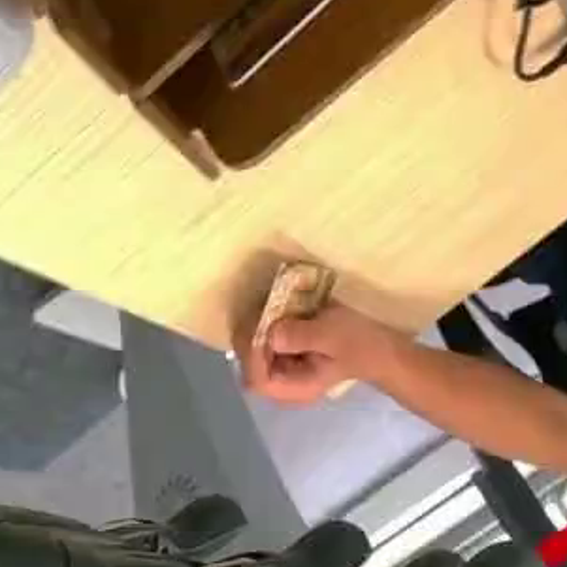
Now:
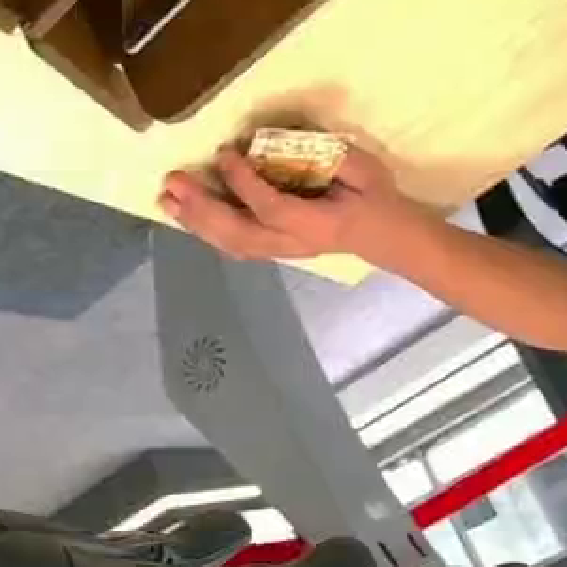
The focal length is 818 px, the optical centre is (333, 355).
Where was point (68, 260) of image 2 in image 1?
[37, 410]
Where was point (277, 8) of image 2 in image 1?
[318, 74]
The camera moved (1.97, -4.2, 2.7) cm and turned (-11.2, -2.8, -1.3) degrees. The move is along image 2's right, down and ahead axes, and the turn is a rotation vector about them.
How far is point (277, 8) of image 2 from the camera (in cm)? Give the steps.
Match in image 1: (318, 74)
Lens distortion: small
Without the rotation = (318, 74) rotated by (11.2, 2.8, 1.3) degrees = (368, -120)
Disparity in y = -120 - 8 = -128 px
Pixels from centre = -120 - 355 = -475 px
Depth = (focal length * move down - pixels from centre * move ahead) / disparity = (818 * (-4.2) - (-475) * 2.7) / (-128) = (-3435.6 - (-1282.5)) / (-128) = -2153.1 / (-128) = 16.8 cm
